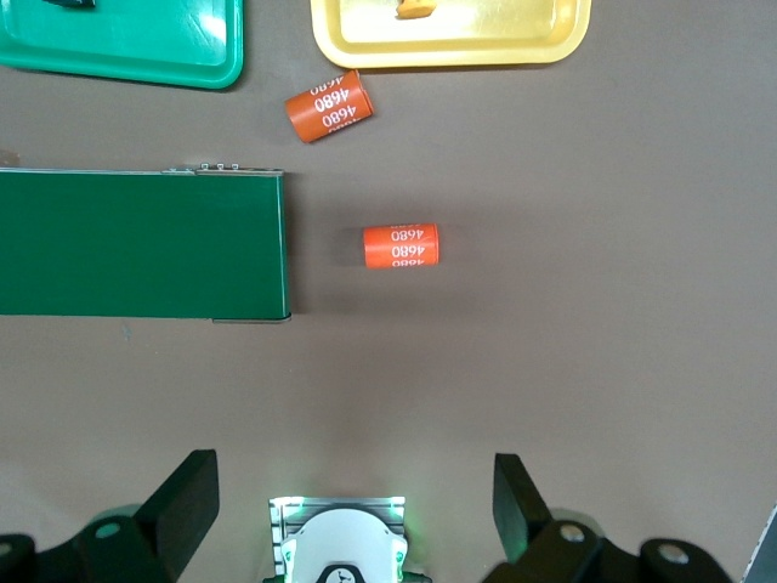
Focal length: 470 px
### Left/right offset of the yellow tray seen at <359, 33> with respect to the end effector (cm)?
I'd say 1.8 cm to the left.

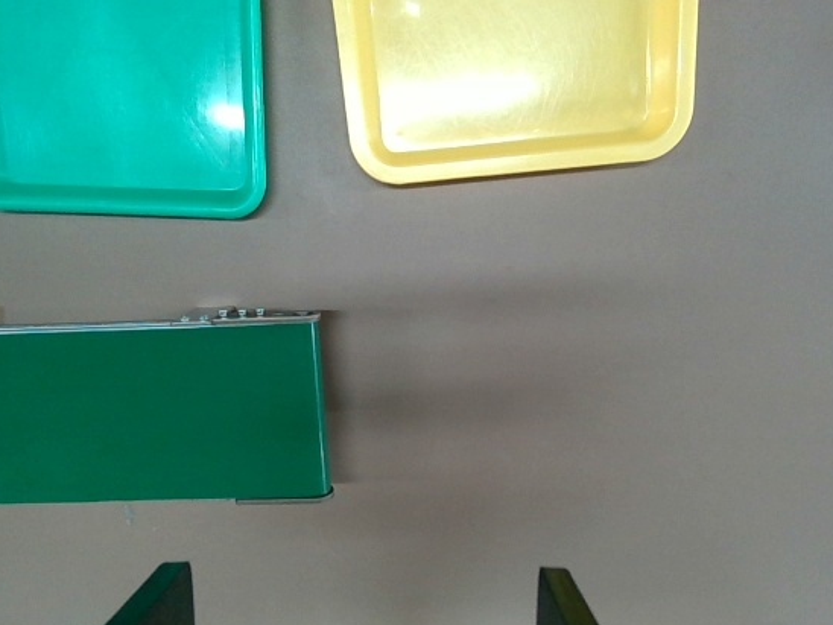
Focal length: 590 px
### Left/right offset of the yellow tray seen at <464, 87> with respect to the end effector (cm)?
I'd say 5.7 cm to the right.

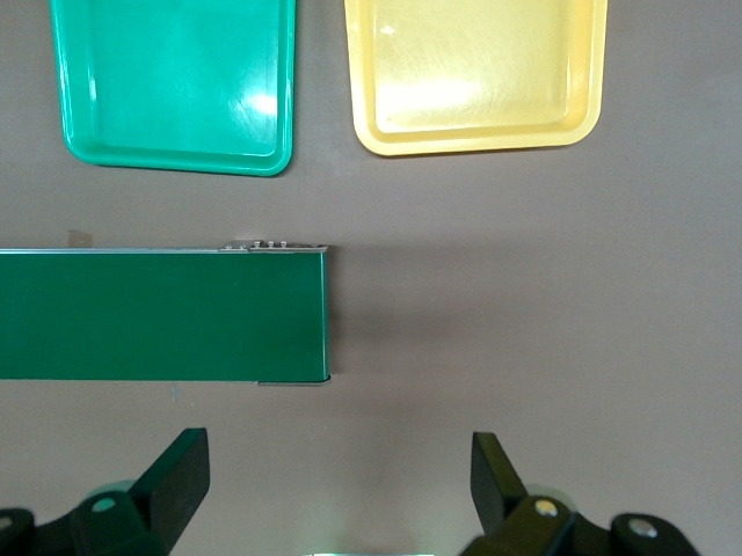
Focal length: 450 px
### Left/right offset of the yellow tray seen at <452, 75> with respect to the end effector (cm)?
I'd say 10.1 cm to the right.

